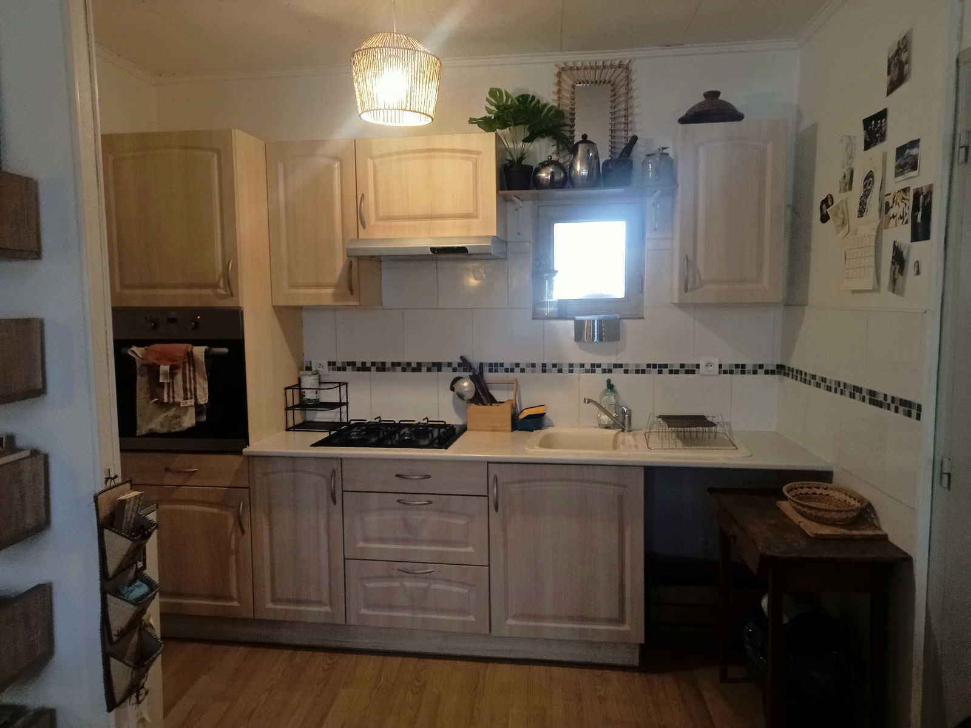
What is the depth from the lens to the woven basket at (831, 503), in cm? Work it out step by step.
Edges: (782, 488), (861, 515)
True size across the view ~ 27.4 cm
Size in pixels = sqrt((861 - 782)**2 + (515 - 488)**2) = 83 px
Focal length ~ 780 px
Depth = focal length * true size / size in pixels = 780 * 27.4 / 83 = 257.5 cm
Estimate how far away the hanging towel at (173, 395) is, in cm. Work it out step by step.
Edges: (168, 343), (168, 433)
True size across the view ~ 36.7 cm
Size in pixels = 433 - 343 = 90 px
Depth = focal length * true size / size in pixels = 780 * 36.7 / 90 = 318.1 cm
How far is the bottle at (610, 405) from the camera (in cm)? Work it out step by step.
Edges: (610, 379), (607, 428)
True size across the view ~ 22.2 cm
Size in pixels = sqrt((610 - 607)**2 + (428 - 379)**2) = 49 px
Depth = focal length * true size / size in pixels = 780 * 22.2 / 49 = 353.4 cm
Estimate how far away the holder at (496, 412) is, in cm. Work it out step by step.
Edges: (495, 379), (494, 432)
True size across the view ~ 24.2 cm
Size in pixels = sqrt((495 - 494)**2 + (432 - 379)**2) = 53 px
Depth = focal length * true size / size in pixels = 780 * 24.2 / 53 = 356.2 cm
